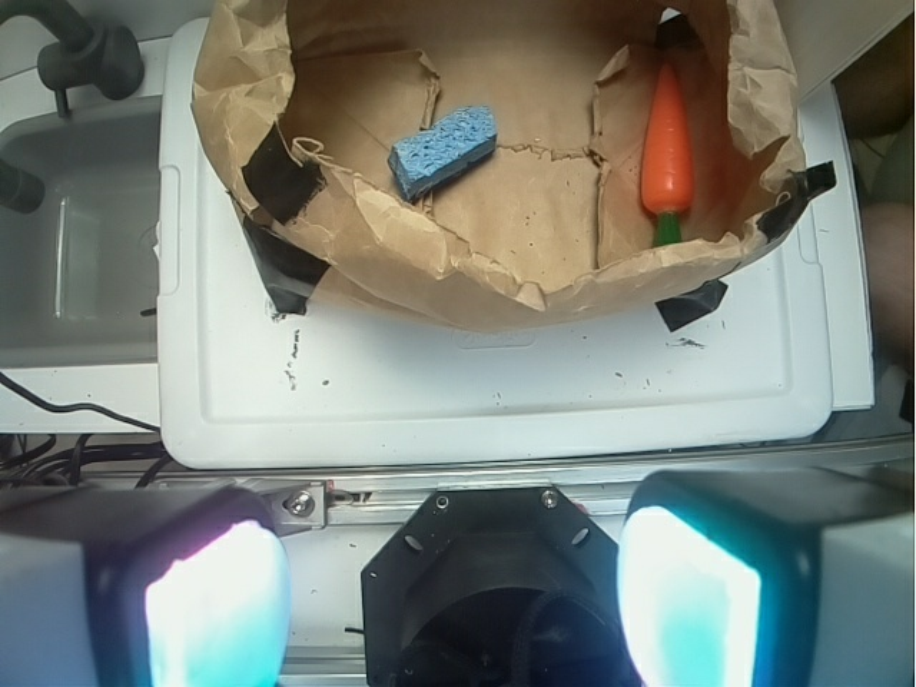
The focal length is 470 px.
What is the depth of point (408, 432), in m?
0.275
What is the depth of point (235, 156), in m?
0.173
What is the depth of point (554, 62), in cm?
28.7
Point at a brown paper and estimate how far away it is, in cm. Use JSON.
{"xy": [538, 239], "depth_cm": 28.3}
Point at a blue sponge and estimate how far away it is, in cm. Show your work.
Position in the image: (427, 158)
Edge pixels: (395, 176), (494, 123)
Span in the image = √((494 - 395)² + (176 - 123)²) = 112 px
Real span ≈ 6.6 cm
Depth = focal length × real span / span in the image = 470 × 6.6 / 112 = 27.7 cm
